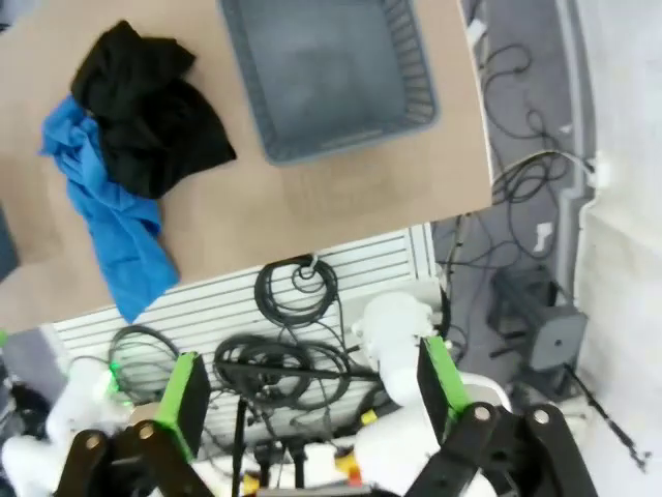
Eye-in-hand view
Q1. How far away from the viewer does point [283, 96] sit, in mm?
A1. 510 millimetres

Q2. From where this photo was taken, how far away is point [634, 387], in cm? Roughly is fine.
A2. 124 centimetres

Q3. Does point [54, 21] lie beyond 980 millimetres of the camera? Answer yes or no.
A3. no

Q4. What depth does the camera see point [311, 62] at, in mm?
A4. 492 millimetres

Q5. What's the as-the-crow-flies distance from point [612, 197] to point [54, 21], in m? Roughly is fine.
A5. 1.94 metres

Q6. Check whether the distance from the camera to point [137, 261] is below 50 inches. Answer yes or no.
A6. yes

